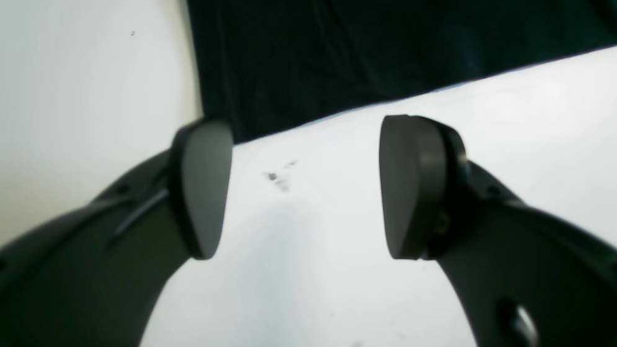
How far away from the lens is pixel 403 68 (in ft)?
0.57

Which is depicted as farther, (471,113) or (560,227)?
(471,113)

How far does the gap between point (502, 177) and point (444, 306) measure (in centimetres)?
6.7

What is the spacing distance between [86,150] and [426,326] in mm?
199

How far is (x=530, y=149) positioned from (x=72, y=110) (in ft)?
0.81

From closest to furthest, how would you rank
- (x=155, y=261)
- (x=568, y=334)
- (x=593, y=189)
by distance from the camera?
(x=568, y=334) → (x=155, y=261) → (x=593, y=189)

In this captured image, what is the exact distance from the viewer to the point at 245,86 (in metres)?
0.18

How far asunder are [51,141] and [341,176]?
0.548 feet

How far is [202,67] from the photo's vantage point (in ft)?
0.61

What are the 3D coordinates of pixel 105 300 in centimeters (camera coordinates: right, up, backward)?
(-4.0, -2.5, -6.8)

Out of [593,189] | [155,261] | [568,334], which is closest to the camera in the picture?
[568,334]

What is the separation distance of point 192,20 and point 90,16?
66 millimetres

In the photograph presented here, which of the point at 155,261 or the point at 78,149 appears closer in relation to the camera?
the point at 155,261

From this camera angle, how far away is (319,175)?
17.0 cm

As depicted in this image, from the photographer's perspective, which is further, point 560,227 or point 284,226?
point 284,226

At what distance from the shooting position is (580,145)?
15.9cm

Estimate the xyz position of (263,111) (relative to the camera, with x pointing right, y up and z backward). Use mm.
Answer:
(-24, 33, -177)

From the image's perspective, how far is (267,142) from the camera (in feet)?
0.58

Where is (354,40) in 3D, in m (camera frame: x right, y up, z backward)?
(0.025, 0.072, -0.178)

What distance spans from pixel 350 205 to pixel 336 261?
0.03m

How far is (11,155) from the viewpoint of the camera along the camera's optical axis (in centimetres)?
19.6

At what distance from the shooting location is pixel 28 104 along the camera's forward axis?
0.650 ft

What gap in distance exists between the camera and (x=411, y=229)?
85 millimetres
